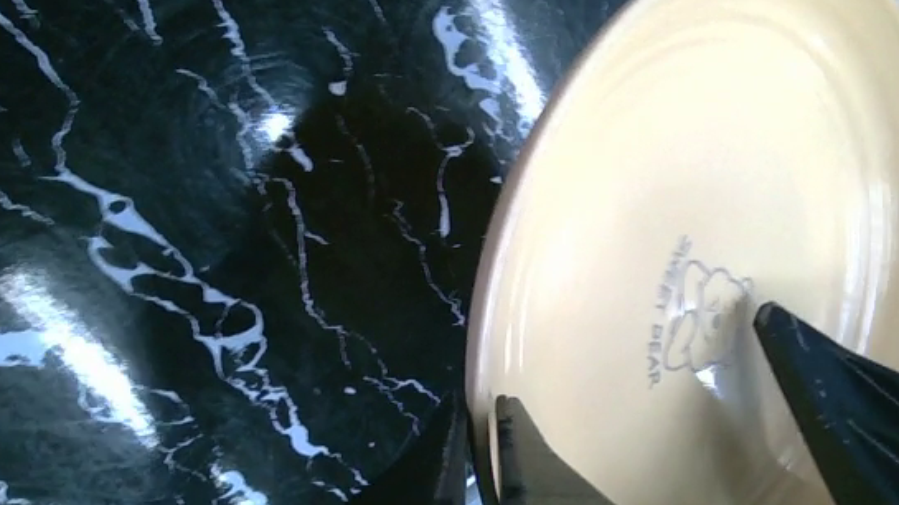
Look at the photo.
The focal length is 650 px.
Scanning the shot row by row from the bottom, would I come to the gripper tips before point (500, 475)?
no
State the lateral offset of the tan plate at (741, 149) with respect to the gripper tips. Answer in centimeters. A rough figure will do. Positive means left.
-7
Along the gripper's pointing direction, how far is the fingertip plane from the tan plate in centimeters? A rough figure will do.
8
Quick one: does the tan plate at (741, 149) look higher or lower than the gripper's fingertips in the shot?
higher
